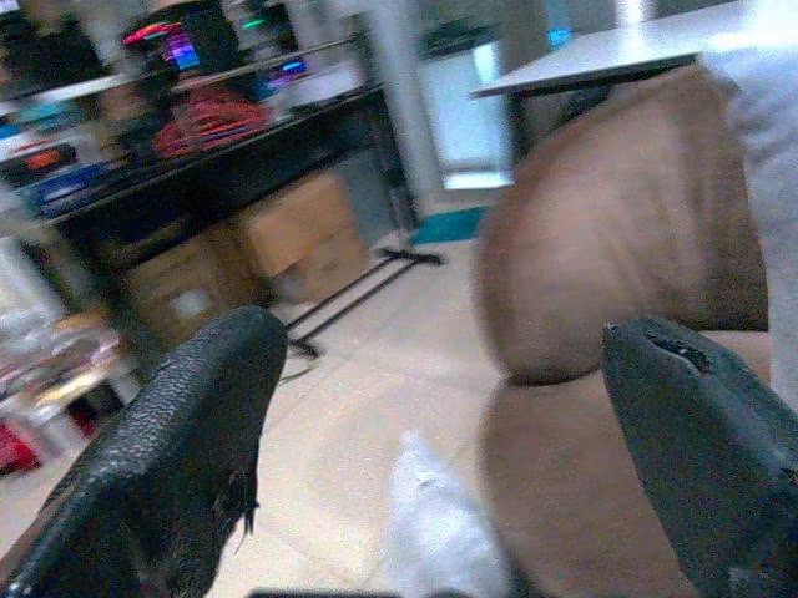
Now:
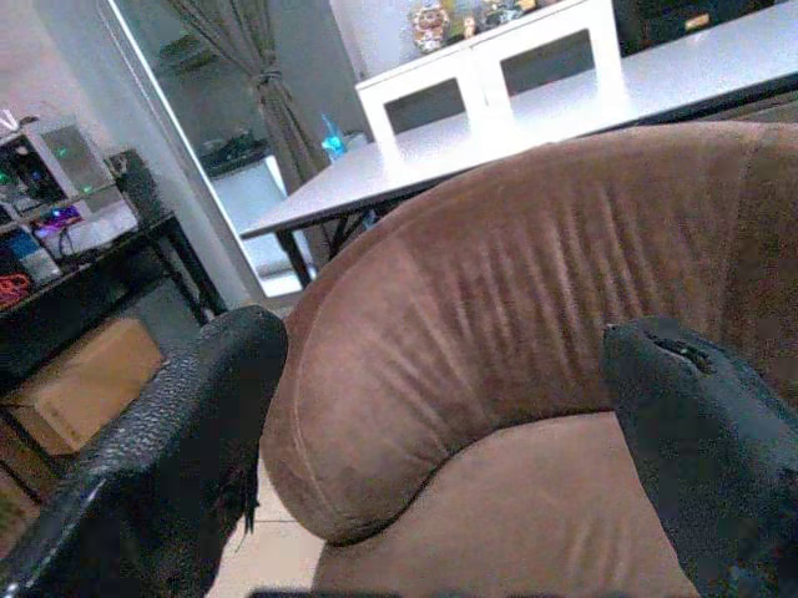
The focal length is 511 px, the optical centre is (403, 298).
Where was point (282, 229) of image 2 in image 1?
[518, 92]
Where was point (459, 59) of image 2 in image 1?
out of view
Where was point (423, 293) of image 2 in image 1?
[670, 166]
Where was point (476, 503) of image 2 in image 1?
hidden
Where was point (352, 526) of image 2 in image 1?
[542, 367]
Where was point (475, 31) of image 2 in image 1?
out of view
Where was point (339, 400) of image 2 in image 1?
[561, 248]
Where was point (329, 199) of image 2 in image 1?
[571, 69]
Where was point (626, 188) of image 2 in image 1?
out of view
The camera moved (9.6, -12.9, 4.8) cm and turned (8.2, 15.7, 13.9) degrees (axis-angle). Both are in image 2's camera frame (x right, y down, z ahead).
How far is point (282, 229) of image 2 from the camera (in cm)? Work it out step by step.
Match in image 1: (518, 92)
Lens distortion: small
Without the rotation = (518, 92) rotated by (-8.2, -15.7, -13.9) degrees = (334, 171)
Shift in y = 171 − 229 = -58 px
Pixels from centre = 171 − 298 = -127 px
Depth = (focal length × move down − pixels from centre × move ahead) ÷ shift = (511 × (-12.9) − (-127) × 4.8) ÷ (-58) = (-6591.9 − (-609.6)) ÷ (-58) = -5982.3 ÷ (-58) = 103.1 cm
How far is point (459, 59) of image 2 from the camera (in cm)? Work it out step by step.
Match in image 1: out of view, so can't triangulate
Estimated depth ≈ 138.8 cm
